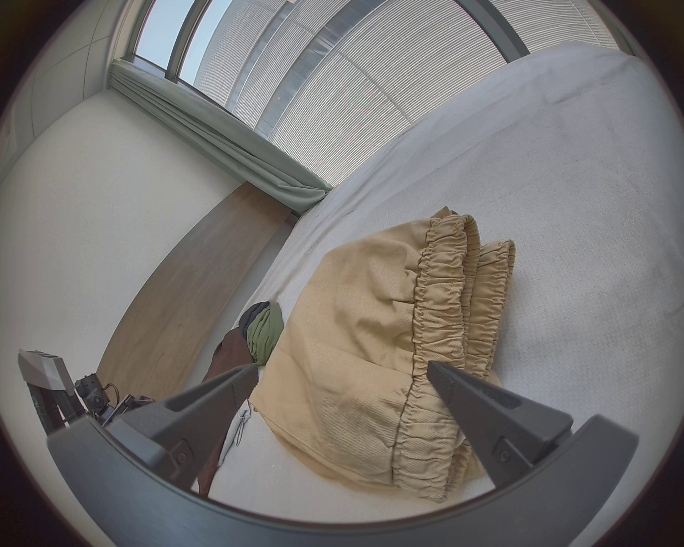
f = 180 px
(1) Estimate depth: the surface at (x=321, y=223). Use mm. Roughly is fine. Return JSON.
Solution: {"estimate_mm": 621}
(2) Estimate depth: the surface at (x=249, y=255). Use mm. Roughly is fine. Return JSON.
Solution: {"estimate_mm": 979}
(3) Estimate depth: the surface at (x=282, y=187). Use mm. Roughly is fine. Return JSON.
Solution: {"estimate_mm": 1043}
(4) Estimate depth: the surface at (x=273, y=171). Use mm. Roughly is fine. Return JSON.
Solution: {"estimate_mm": 1003}
